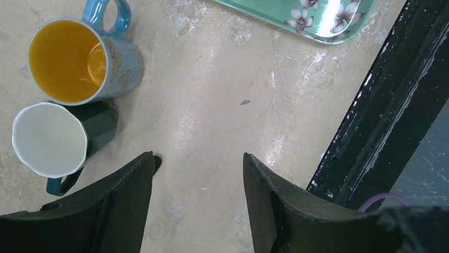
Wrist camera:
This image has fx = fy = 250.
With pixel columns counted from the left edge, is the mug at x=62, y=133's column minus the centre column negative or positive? negative
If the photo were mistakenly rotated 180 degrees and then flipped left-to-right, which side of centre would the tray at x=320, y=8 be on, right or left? right
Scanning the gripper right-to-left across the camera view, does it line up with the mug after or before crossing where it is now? after
